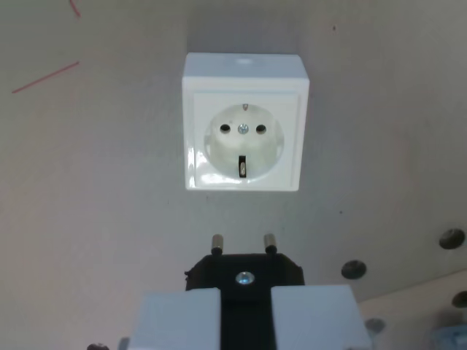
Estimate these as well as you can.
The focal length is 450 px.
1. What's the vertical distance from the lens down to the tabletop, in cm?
The camera is 25cm above the tabletop.
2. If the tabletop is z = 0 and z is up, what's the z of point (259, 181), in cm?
Relative to the tabletop, the height of point (259, 181) is 5cm.
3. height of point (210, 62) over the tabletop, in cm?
Measured up from the tabletop, point (210, 62) is at 2cm.
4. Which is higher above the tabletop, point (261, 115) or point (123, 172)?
The one that's higher is point (261, 115).
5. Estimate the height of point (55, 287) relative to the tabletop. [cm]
Relative to the tabletop, the height of point (55, 287) is 0cm.
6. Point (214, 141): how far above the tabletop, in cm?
Measured up from the tabletop, point (214, 141) is at 4cm.
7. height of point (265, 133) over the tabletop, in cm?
Point (265, 133) is 3cm above the tabletop.
